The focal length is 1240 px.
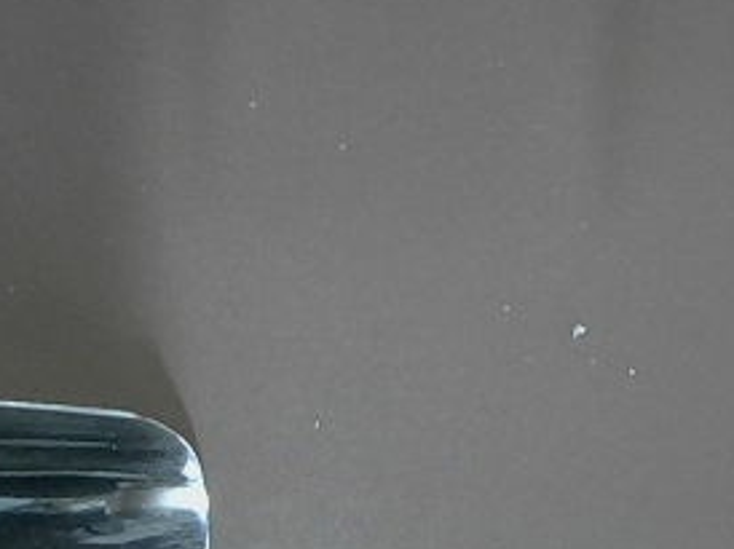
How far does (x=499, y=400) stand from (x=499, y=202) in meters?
0.05

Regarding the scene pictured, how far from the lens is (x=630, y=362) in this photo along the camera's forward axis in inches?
12.51

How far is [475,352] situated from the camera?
1.038 ft

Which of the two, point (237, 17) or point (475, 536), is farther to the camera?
point (475, 536)

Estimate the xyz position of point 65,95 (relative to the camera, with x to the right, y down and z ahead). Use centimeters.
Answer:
(-7.4, -4.4, 30.3)

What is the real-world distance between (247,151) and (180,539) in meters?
0.10

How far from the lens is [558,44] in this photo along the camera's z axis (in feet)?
1.00

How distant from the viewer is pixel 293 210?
30.9cm

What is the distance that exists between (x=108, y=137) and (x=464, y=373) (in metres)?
0.11

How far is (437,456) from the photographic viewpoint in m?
0.32

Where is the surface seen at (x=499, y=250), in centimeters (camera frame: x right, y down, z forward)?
(3.3, -0.6, 31.2)

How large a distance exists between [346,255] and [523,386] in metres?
0.06

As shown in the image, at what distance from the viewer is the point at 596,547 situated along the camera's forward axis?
0.33 meters

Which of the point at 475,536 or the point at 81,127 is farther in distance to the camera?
the point at 475,536

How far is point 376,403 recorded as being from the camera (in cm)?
31.8

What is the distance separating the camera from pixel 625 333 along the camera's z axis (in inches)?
12.46

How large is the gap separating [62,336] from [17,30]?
7.7 centimetres

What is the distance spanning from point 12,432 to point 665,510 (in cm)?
16.9

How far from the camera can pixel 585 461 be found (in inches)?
12.68

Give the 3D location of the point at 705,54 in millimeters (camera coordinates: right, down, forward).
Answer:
(82, -53, 305)
